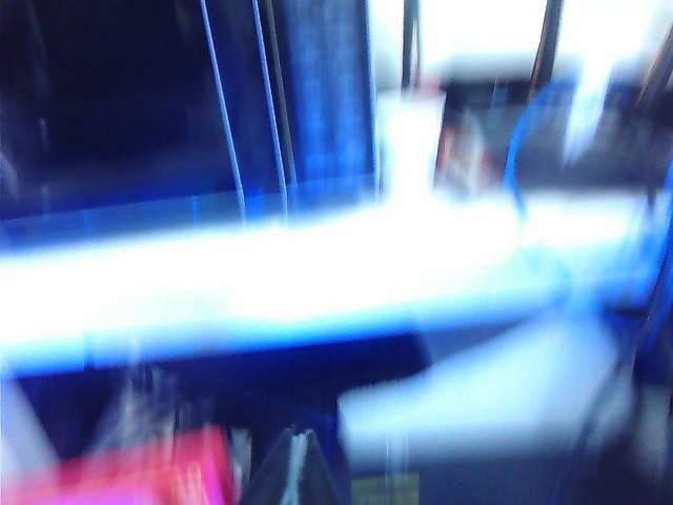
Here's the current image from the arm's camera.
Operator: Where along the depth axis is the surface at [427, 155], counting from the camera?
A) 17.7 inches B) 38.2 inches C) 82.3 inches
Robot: A)
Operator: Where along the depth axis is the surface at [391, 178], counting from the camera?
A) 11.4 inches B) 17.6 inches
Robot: B)
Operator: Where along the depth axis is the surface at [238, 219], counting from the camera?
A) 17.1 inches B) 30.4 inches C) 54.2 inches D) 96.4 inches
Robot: A)
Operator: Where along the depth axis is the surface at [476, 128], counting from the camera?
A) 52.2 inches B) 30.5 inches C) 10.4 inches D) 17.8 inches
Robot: D)
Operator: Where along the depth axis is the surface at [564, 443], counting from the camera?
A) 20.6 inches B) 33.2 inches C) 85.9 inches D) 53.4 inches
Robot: A)
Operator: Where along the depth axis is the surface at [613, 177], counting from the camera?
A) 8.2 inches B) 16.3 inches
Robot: B)
